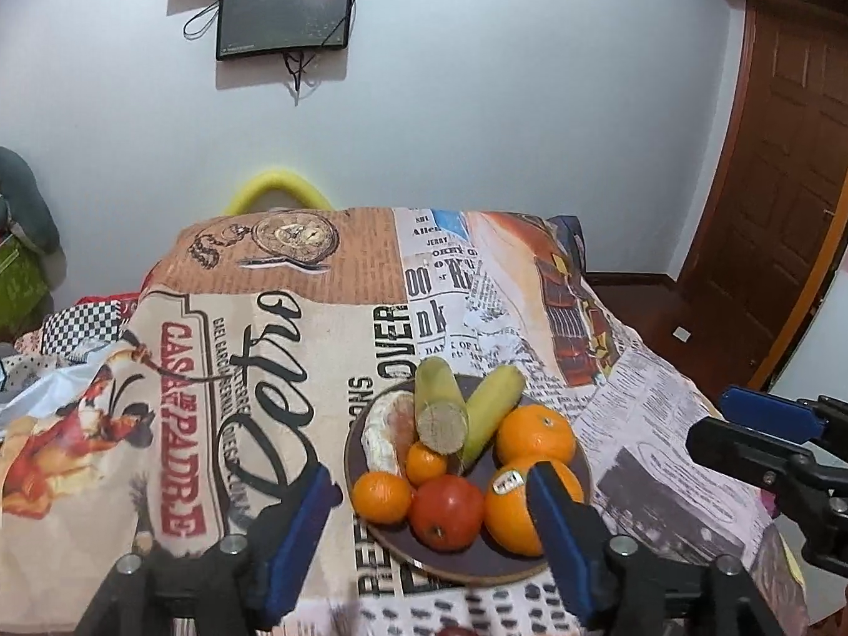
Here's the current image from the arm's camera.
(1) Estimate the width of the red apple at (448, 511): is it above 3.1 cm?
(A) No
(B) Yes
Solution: B
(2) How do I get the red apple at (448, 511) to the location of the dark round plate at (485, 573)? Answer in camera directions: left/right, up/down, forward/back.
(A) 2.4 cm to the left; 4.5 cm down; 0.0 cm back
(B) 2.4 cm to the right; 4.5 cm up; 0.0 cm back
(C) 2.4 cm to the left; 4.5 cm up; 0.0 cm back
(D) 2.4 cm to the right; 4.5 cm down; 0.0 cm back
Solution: D
